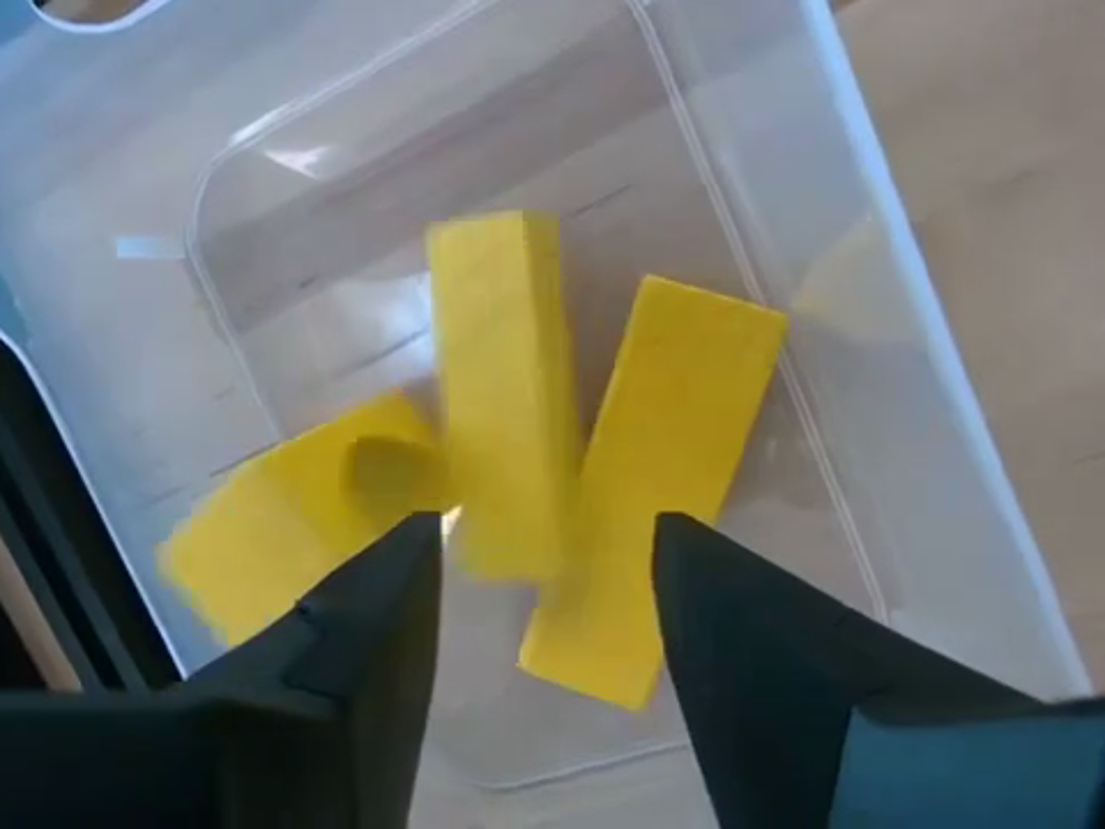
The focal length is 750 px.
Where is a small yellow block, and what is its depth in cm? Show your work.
Position in the image: (703, 341)
Endpoints: (585, 694), (717, 296)
Size in pixels = √((717 - 585)² + (694 - 296)²) = 419 px
Real size ≈ 8.9 cm
Distance = focal length · real size / size in pixels = 750 · 8.9 / 419 = 15.9 cm
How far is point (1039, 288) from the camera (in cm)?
14.7
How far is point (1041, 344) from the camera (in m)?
0.15
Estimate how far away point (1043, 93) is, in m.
0.14
